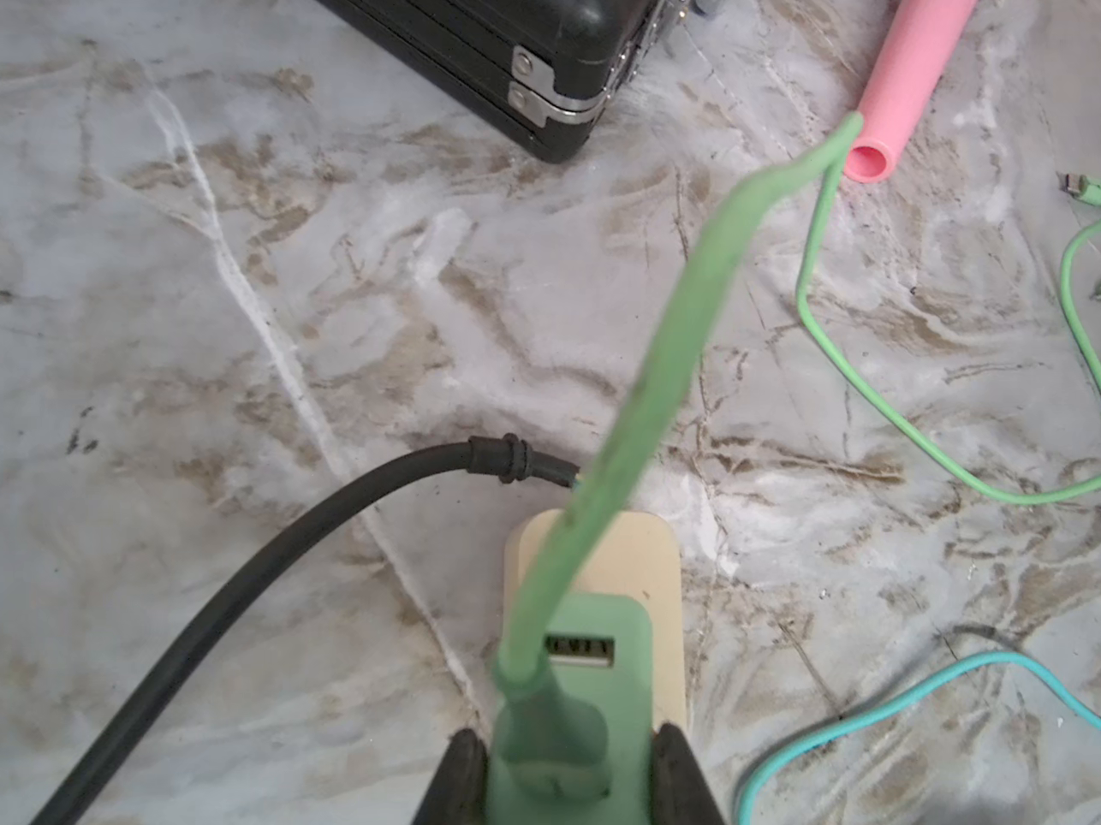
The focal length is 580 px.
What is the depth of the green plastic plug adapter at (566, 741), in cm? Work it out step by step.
True span ~ 2.1 cm
Edge pixels: (493, 741), (651, 741)
Apparent span = 651 - 493 = 158 px
Depth = focal length * true span / apparent span = 580 * 2.1 / 158 = 7.7 cm
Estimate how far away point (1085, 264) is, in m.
0.259
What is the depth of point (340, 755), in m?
0.156
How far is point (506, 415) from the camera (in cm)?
18.5
